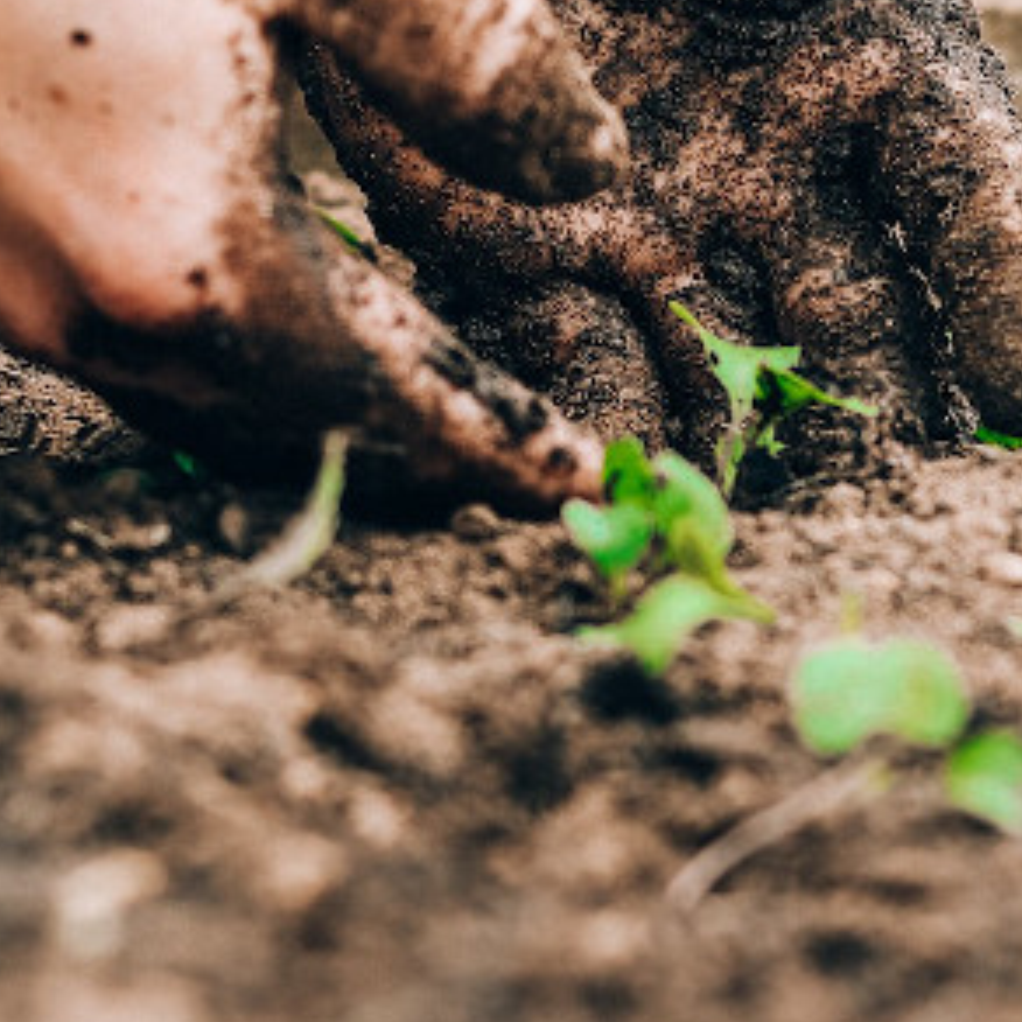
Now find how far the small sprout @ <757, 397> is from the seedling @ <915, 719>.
approximately 5.4 inches
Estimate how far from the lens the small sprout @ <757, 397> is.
approximately 22.2 inches
